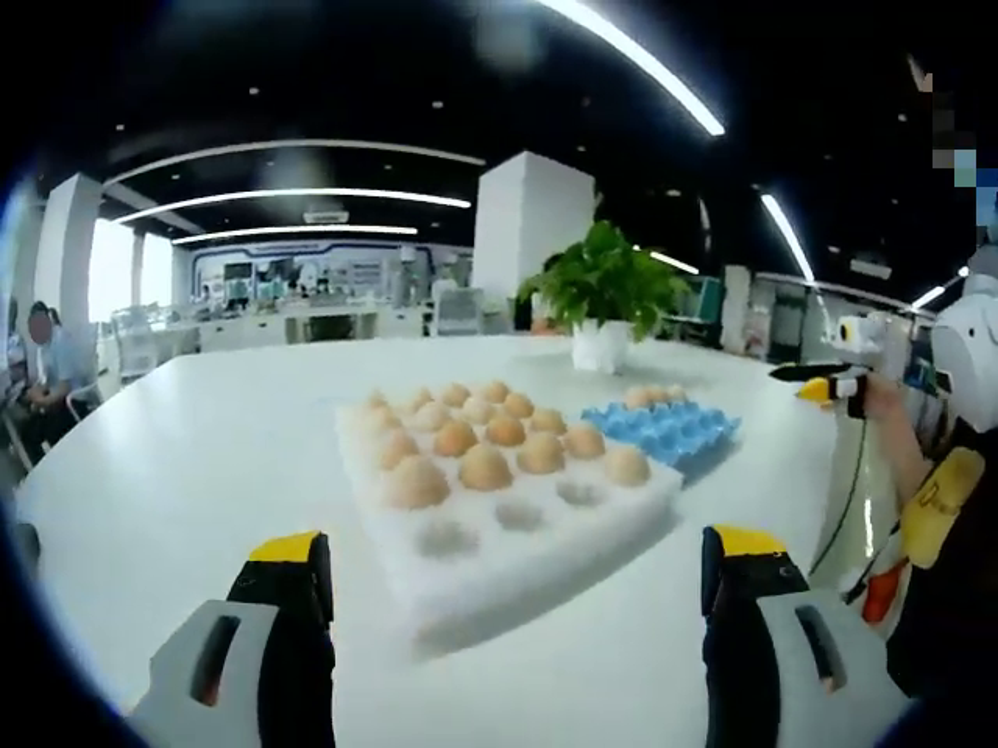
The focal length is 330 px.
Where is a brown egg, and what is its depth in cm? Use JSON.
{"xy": [456, 437], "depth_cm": 27.1}
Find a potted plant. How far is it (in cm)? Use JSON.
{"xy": [612, 295], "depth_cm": 66.3}
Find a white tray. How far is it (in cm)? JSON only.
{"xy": [465, 596], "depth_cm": 15.0}
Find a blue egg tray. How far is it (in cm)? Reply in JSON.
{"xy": [677, 435], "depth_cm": 34.0}
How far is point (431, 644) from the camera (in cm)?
12.5
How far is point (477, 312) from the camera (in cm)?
308.4
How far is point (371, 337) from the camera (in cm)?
273.6
